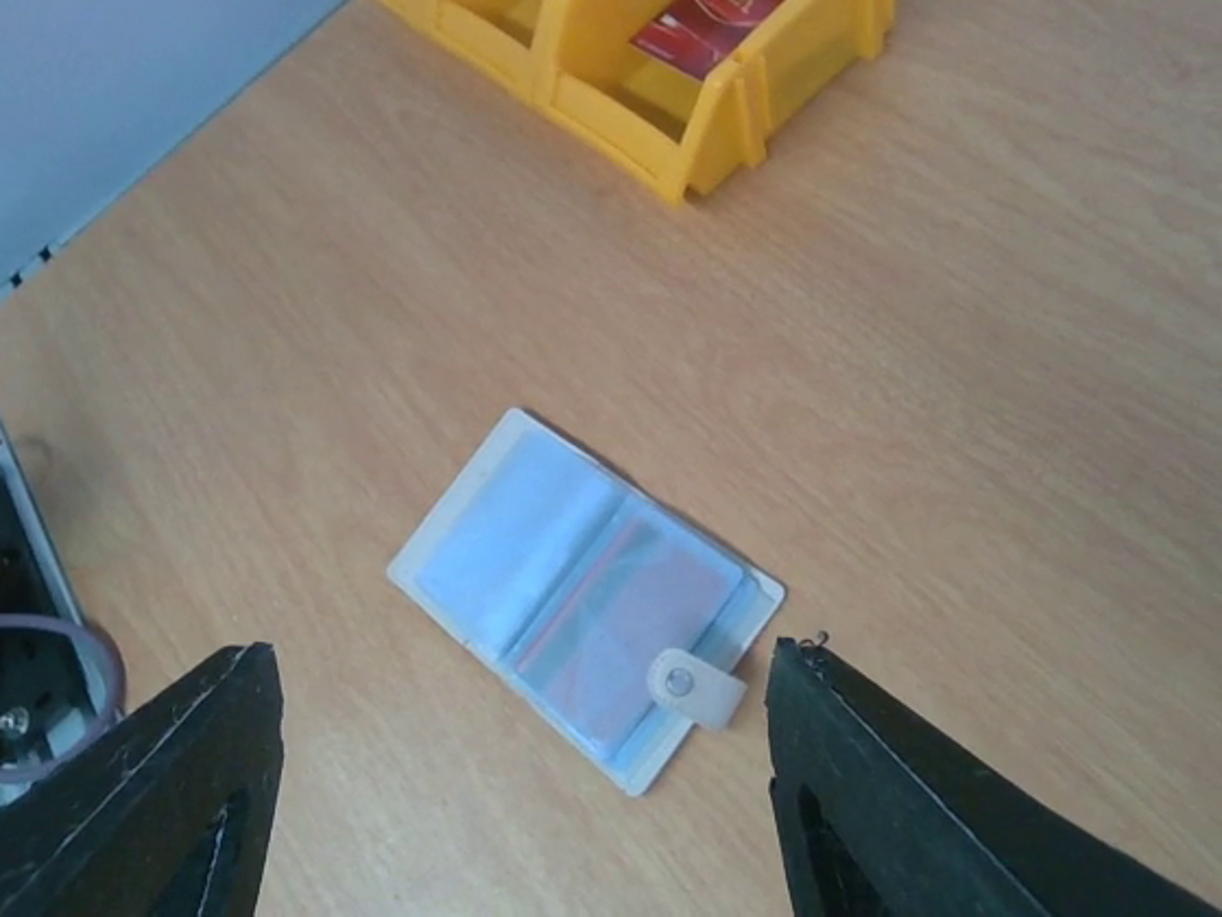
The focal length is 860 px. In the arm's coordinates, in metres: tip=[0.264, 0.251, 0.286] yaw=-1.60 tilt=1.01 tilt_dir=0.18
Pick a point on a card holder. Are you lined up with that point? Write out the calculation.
Card holder: pixel (546, 562)
Going straight down, the gripper lands at: (750, 826)
Error right in the image: about -0.076 m
Error up in the image: about 0.108 m
Image right, in the arm's axes = (cos(yaw), sin(yaw)) = (cos(-1.60), sin(-1.60)) = (-0.029, -1.000)
Image up, in the arm's axes = (-sin(yaw), cos(yaw)) = (1.000, -0.029)
Move = error right * image right + error up * image up = -0.076 * (-0.029, -1.000) + 0.108 * (1.000, -0.029) = (0.110, 0.073) m
New position = tip + move = (0.264, 0.251) + (0.110, 0.073) = (0.374, 0.324) m
Distance to move = sqrt(0.110^2 + 0.073^2) = 0.132 m
Lined up (within 0.02 m)? 0.132 >= 0.02, so no
